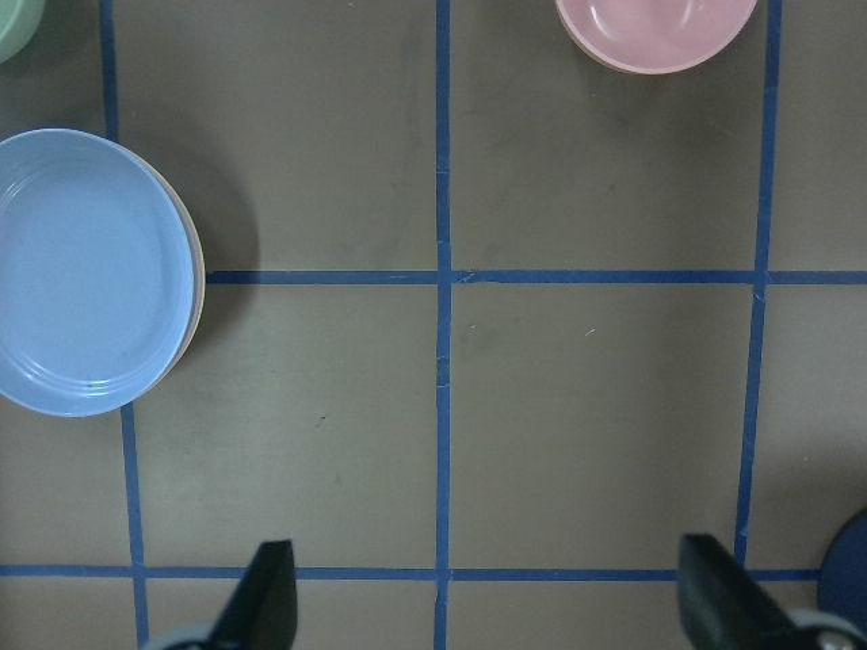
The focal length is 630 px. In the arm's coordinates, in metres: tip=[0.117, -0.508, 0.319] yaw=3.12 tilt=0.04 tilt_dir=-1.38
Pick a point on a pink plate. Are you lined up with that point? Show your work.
Pink plate: pixel (648, 37)
Spot straight below the gripper: (457, 371)
Offset right in the image ≈ 0.138 m
Offset up in the image ≈ 0.238 m
Image right, in the arm's axes = (cos(yaw), sin(yaw)) = (cos(3.12), sin(3.12)) = (-1.000, 0.022)
Image up, in the arm's axes = (-sin(yaw), cos(yaw)) = (-0.022, -1.000)
Move = offset right · image right + offset up · image up = 0.138 · (-1.000, 0.022) + 0.238 · (-0.022, -1.000) = (-0.143, -0.235) m
Target = tip + move = (0.117, -0.508) + (-0.143, -0.235) = (-0.026, -0.743) m
Distance to move = √((-0.143)² + (-0.235)²) = 0.275 m
Lined up (within 0.02 m)? 0.275 ≥ 0.02, so no
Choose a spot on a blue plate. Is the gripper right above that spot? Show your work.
Blue plate: pixel (98, 264)
Spot straight below the gripper: (457, 371)
Offset right in the image ≈ -0.265 m
Offset up in the image ≈ 0.087 m
Image right, in the arm's axes = (cos(yaw), sin(yaw)) = (cos(3.12), sin(3.12)) = (-1.000, 0.022)
Image up, in the arm's axes = (-sin(yaw), cos(yaw)) = (-0.022, -1.000)
Move = offset right · image right + offset up · image up = -0.265 · (-1.000, 0.022) + 0.087 · (-0.022, -1.000) = (0.263, -0.093) m
Target = tip + move = (0.117, -0.508) + (0.263, -0.093) = (0.380, -0.601) m
Distance to move = √(0.263² + (-0.093)²) = 0.279 m
Lined up (within 0.02 m)? 0.279 ≥ 0.02, so no
